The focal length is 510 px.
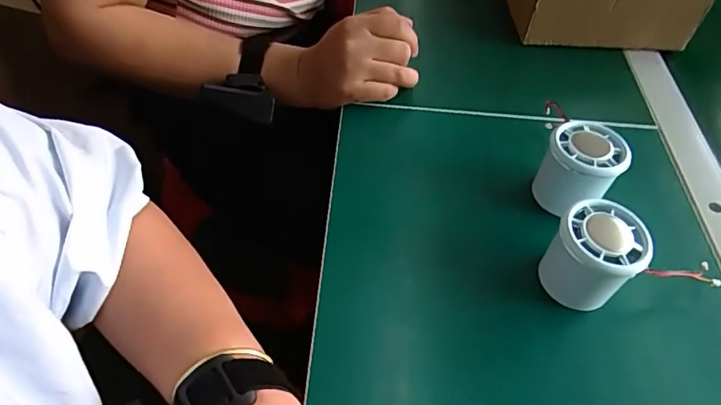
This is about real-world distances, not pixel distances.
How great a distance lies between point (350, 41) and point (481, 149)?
0.151m

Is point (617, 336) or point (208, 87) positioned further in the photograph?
point (208, 87)

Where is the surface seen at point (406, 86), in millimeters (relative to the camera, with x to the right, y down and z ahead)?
(43, -110, 480)

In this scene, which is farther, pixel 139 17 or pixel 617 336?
pixel 139 17

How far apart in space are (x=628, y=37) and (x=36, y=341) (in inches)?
24.05

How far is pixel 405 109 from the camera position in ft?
1.597

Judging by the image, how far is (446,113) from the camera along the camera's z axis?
0.482m

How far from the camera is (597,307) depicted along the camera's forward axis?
0.347 meters

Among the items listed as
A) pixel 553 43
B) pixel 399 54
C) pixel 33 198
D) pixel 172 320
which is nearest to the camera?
pixel 33 198

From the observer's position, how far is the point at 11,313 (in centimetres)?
20.9

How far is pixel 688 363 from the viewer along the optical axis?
0.344 meters

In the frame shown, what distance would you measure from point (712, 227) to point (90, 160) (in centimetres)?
46.7

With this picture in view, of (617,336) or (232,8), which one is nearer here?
(617,336)

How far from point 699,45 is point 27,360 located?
2039mm

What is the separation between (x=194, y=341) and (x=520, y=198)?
28.1 centimetres

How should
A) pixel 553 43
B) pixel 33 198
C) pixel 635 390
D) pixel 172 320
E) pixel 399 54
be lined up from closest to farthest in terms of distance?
pixel 33 198, pixel 172 320, pixel 635 390, pixel 399 54, pixel 553 43

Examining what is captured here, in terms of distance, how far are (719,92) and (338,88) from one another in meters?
2.208

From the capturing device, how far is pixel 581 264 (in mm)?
320

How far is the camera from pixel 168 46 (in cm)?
50.7

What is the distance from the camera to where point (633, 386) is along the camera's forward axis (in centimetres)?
32.7

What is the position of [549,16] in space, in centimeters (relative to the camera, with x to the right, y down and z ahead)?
(20.2, -19.9, 54.2)

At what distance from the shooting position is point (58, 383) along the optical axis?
0.238 m

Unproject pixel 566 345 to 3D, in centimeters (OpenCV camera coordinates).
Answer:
(13.8, 9.6, 34.1)
